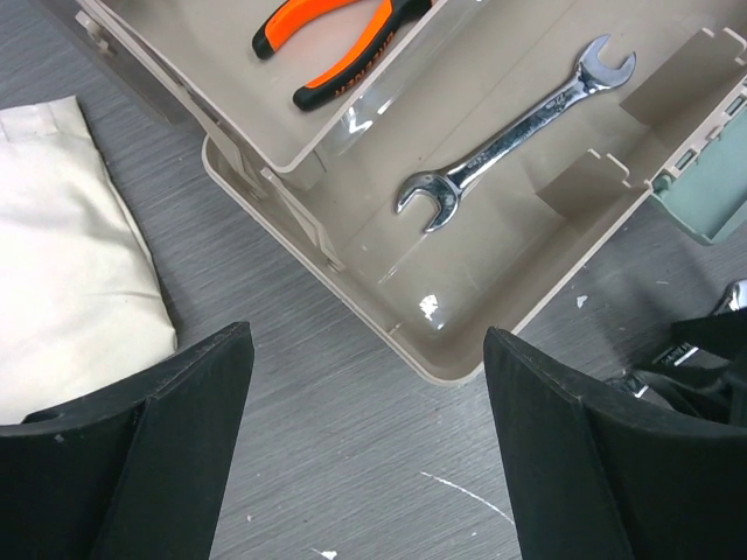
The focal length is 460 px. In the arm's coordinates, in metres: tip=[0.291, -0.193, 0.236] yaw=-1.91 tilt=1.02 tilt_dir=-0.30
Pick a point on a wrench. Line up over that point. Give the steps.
Wrench: pixel (447, 183)
Spot straight below the gripper: (379, 339)
Error right in the image ~ 0.049 m
Error up in the image ~ 0.125 m
Image right, in the arm's axes = (cos(yaw), sin(yaw)) = (cos(-1.91), sin(-1.91)) = (-0.333, -0.943)
Image up, in the arm's axes = (-sin(yaw), cos(yaw)) = (0.943, -0.333)
Move = error right * image right + error up * image up = 0.049 * (-0.333, -0.943) + 0.125 * (0.943, -0.333) = (0.102, -0.088) m
New position = tip + move = (0.291, -0.193) + (0.102, -0.088) = (0.393, -0.281) m
Distance to move = sqrt(0.102**2 + (-0.088)**2) = 0.135 m
Lined up to begin with (within 0.02 m)? 0.135 >= 0.02, so no
